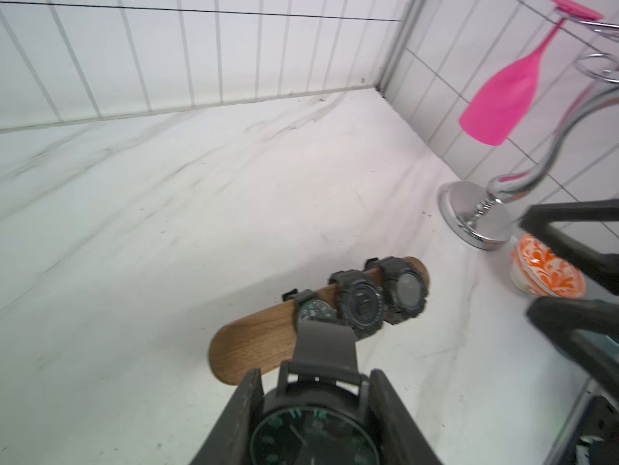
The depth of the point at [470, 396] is 336 mm.
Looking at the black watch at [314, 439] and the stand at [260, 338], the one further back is the stand.
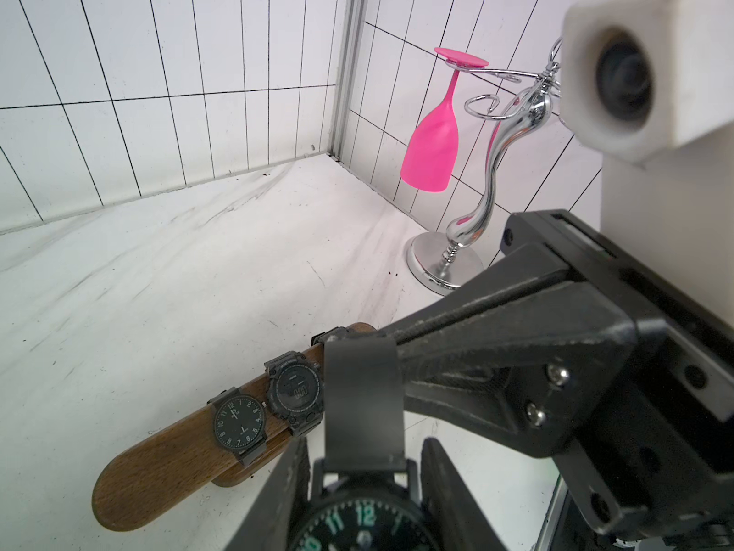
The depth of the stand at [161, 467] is 211 mm.
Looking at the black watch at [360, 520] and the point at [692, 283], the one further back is the point at [692, 283].
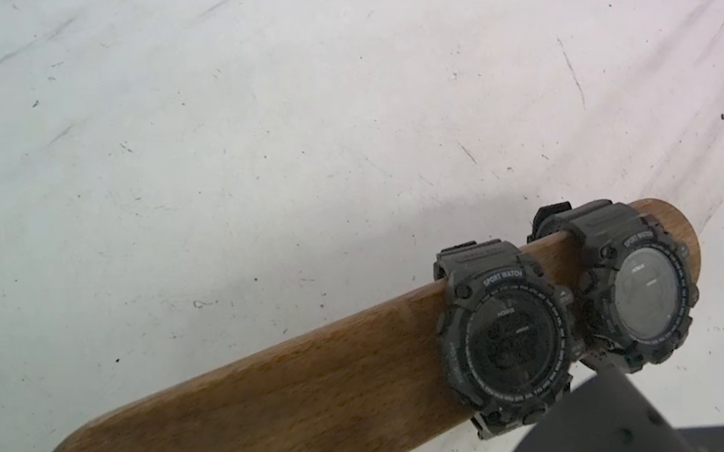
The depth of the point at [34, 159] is 292 mm.
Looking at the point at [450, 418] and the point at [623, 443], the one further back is the point at [450, 418].
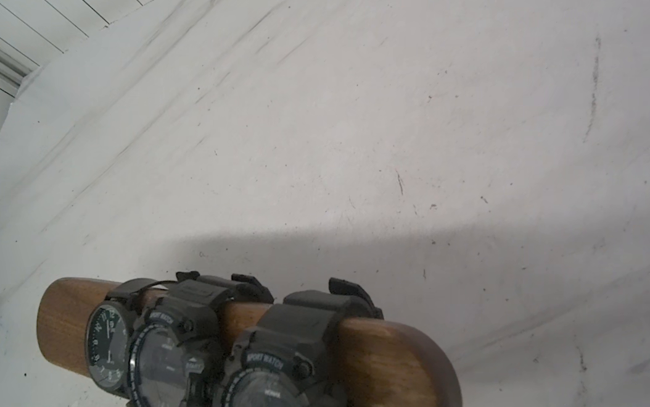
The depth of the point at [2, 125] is 754 mm.
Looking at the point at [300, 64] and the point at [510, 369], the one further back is the point at [300, 64].
